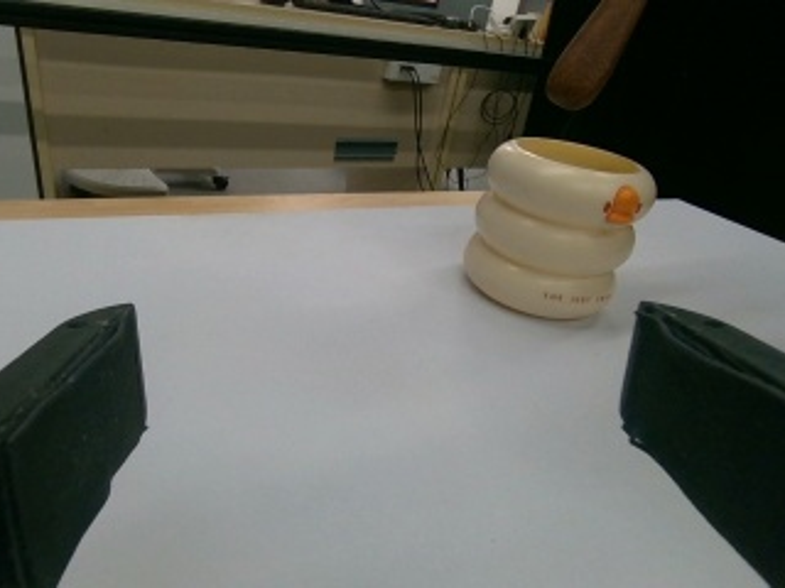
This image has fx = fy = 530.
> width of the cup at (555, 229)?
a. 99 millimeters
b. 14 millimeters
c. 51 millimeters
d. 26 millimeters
a. 99 millimeters
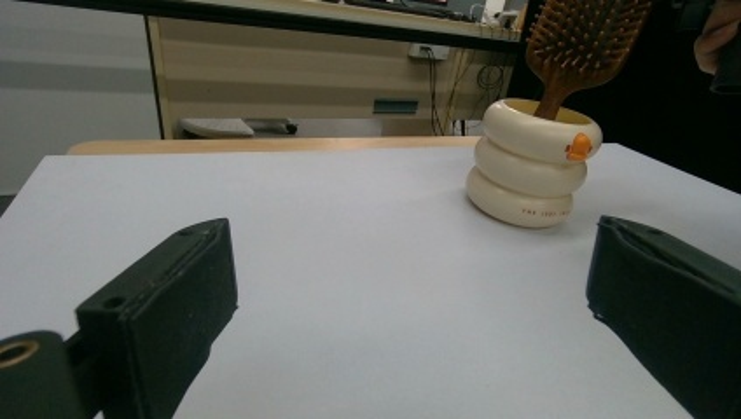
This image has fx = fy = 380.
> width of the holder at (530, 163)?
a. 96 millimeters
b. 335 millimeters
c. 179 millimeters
a. 96 millimeters
